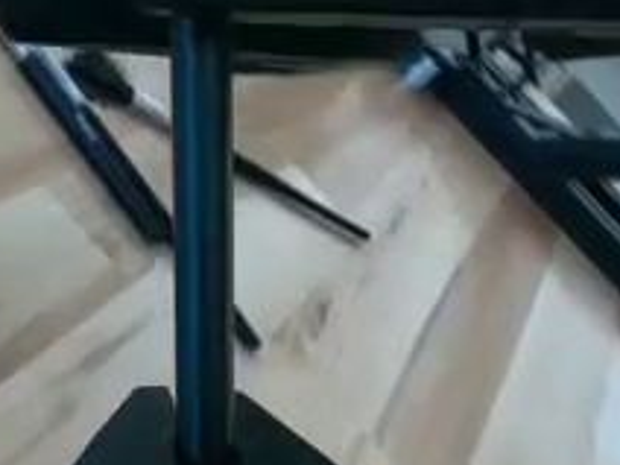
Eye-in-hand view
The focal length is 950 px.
Along the camera's viewing axis, the thin dark brush near x=194, y=182 is 87 millimeters out.
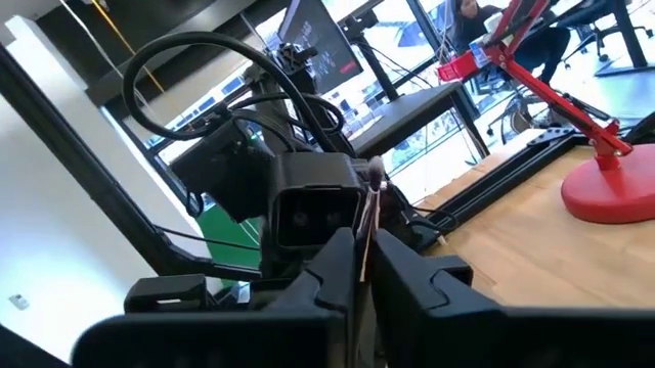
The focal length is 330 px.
Along the camera's viewing axis, the spot at x=387, y=23 is 3256 millimeters out.
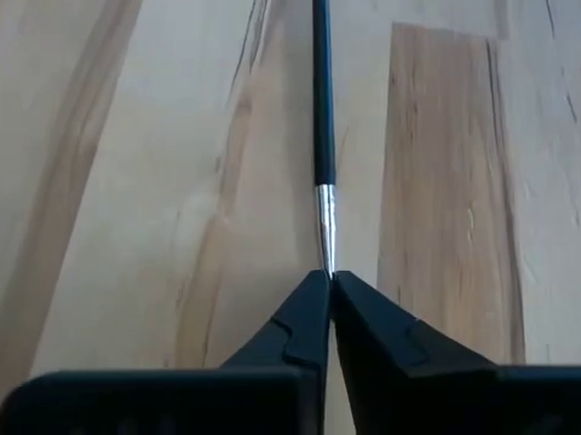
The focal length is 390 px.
Along the camera's viewing axis, the brush near x=323, y=144 is 114 millimeters out.
